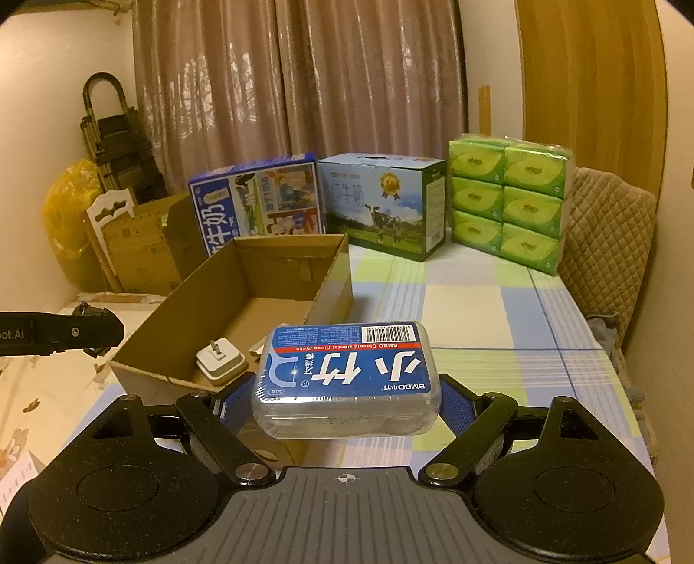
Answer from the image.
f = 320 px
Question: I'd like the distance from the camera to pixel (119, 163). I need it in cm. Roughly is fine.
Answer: Approximately 144 cm

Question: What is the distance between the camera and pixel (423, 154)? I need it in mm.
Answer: Approximately 1442 mm

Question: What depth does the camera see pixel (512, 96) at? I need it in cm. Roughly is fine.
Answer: Approximately 65 cm

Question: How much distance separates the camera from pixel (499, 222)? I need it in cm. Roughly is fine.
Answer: Approximately 62 cm

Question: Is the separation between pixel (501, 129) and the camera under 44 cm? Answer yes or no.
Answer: No

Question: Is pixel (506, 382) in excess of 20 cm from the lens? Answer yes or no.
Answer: Yes

